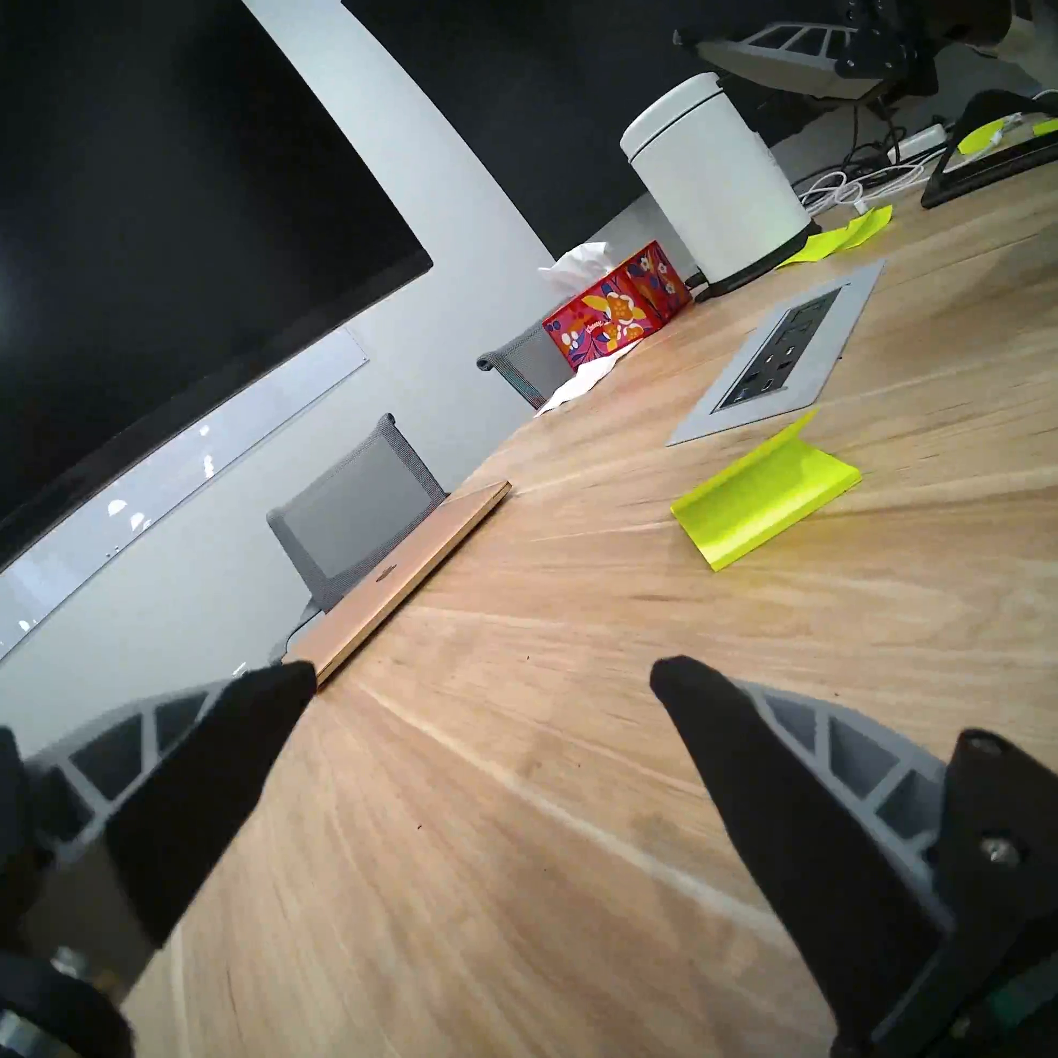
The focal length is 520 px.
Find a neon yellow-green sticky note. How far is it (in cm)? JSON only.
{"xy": [784, 481], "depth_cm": 24.6}
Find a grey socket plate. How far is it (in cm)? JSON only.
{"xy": [809, 377], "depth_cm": 32.9}
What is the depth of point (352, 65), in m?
2.267
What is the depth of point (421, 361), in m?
2.612
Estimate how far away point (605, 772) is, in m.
0.185
